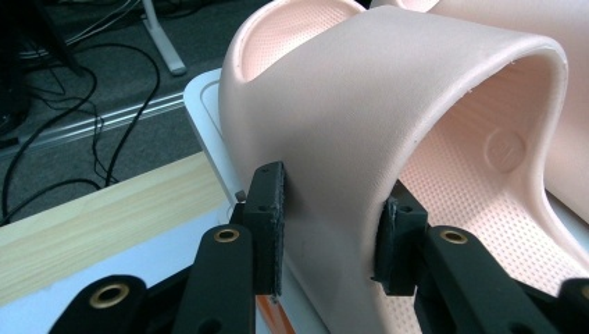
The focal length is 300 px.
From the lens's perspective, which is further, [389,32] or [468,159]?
[468,159]

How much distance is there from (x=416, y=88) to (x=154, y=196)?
1.088 ft

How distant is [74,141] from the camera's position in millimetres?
1145

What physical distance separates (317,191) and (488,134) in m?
0.103

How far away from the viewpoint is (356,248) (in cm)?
8.5

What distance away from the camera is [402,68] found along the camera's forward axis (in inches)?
3.36

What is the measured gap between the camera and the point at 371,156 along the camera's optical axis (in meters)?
0.080

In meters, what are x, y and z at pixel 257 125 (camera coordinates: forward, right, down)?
(0.125, -0.015, -0.017)

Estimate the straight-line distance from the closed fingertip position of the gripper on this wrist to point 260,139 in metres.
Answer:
0.032

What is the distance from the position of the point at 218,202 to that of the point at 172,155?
2.951 ft

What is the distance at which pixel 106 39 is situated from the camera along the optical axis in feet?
4.832

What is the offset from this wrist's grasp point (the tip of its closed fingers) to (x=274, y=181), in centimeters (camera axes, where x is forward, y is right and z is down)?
(-2.2, -1.6, -0.3)

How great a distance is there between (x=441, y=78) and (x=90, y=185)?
124.0cm

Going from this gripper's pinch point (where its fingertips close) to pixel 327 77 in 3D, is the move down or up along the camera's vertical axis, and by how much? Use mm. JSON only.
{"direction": "up", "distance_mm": 37}

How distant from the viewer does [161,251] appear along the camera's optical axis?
291mm

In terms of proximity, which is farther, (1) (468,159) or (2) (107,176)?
(2) (107,176)

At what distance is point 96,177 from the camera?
107.9 cm

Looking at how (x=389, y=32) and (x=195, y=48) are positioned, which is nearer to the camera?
(x=389, y=32)

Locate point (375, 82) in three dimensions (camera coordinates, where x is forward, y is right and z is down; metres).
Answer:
(0.087, 0.024, -0.025)

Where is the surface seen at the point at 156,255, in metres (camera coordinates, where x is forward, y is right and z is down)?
(0.288, -0.133, 0.084)

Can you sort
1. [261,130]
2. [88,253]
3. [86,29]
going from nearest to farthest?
[261,130]
[88,253]
[86,29]

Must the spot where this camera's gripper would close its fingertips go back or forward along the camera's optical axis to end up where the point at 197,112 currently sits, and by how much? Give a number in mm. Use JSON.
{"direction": "forward", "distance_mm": 53}

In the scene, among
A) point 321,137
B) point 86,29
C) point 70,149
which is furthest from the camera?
point 86,29

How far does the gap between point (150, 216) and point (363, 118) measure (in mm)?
311

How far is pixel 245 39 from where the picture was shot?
154 millimetres

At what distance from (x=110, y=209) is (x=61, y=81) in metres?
1.324

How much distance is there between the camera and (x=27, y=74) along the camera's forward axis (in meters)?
1.299
